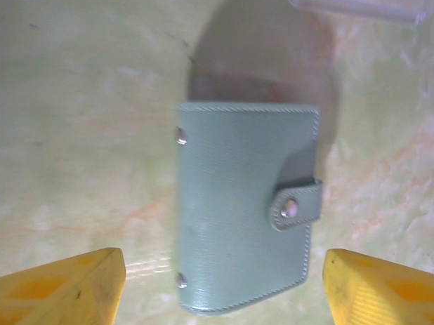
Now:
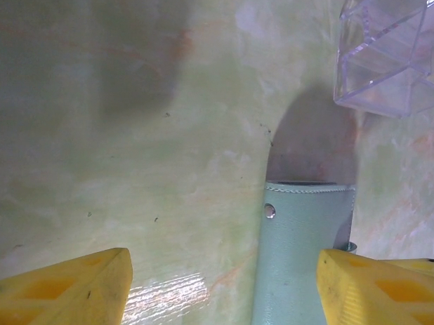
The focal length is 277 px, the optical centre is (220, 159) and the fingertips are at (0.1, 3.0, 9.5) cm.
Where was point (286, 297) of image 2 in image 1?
[207, 234]
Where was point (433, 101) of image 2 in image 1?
out of view
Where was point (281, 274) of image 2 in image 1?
[198, 207]
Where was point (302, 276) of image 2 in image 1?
[229, 210]
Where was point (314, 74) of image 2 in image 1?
out of view
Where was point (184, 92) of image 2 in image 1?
out of view
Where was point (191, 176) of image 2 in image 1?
[77, 97]
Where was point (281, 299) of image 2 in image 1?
[201, 235]
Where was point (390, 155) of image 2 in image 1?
[399, 75]
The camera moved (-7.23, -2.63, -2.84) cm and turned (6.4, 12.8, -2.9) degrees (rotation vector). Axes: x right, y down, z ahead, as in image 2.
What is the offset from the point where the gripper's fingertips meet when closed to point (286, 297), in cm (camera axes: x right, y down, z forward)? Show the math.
In image 1: (207, 234)
Lens distortion: small
Corrected for the turn = (207, 234) rotated by (-6.4, -12.8, 2.9) degrees = (136, 270)
Parallax in x = 136 - 286 = -150 px
Pixels from centre = 136 - 220 = -84 px
Depth = (focal length · move right - pixels from centre · move ahead) / parallax = (277 · (-7.23) - (-84) · (-2.84)) / (-150) = (-2002.71 - 238.56) / (-150) = -2241.27 / (-150) = 14.9 cm
Right of the camera ≈ 3.6 cm
Down from the camera ≈ 7.6 cm
From the fingertips = (right, down, depth) - fingertips = (3.6, 7.6, 14.9) - (0.1, 3.0, 9.5) = (3.5, 4.6, 5.4) cm
Would the fingertips close on that exact spot? no
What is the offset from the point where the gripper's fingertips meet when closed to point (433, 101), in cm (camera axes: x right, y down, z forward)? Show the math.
In image 1: out of view, so can't triangulate
Depth ≈ 24.4 cm
Right of the camera ≈ 19.0 cm
Down from the camera ≈ -5.2 cm
From the fingertips = (right, down, depth) - fingertips = (19.0, -5.2, 24.4) - (0.1, 3.0, 9.5) = (18.9, -8.2, 14.9) cm
Would the fingertips close on that exact spot? no
